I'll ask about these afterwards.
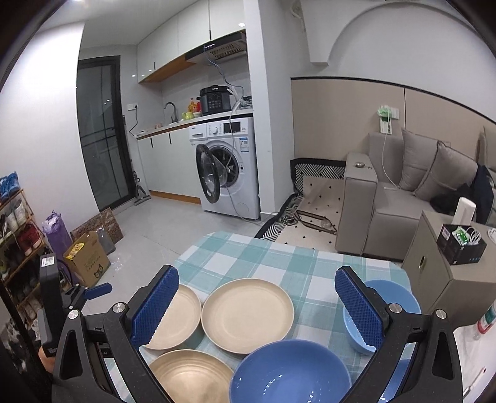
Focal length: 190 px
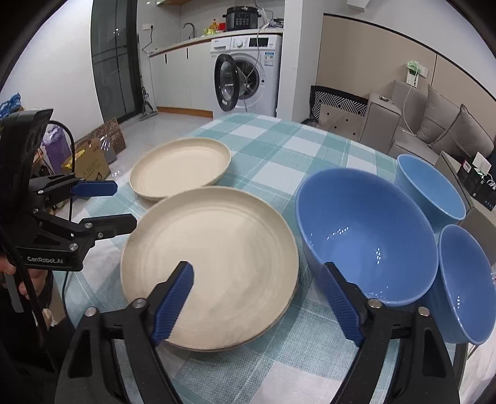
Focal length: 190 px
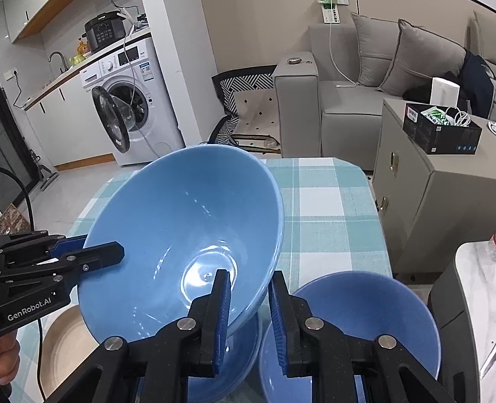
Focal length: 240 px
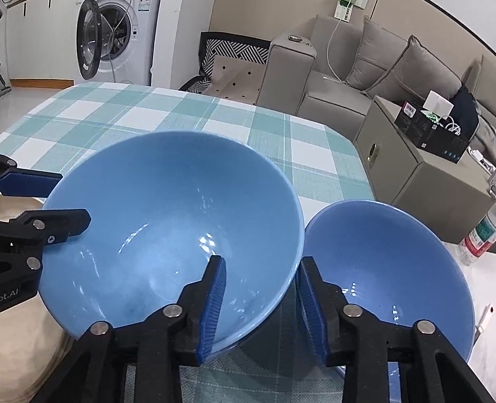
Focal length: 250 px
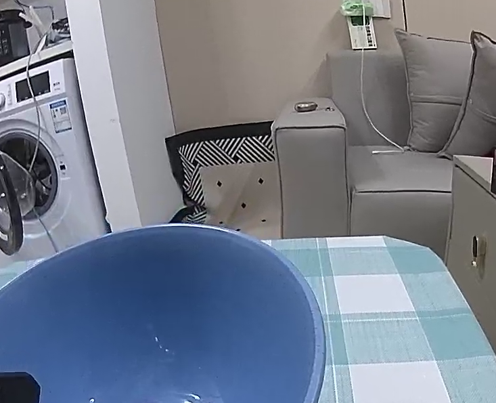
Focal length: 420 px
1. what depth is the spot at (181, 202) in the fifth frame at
1935 mm
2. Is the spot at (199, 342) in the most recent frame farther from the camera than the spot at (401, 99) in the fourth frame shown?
No
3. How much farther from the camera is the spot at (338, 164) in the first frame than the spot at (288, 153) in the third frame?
433 mm
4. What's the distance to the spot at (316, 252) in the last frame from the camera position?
521 mm
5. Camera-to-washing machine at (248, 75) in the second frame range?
1137 mm
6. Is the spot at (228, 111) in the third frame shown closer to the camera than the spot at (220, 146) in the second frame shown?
No
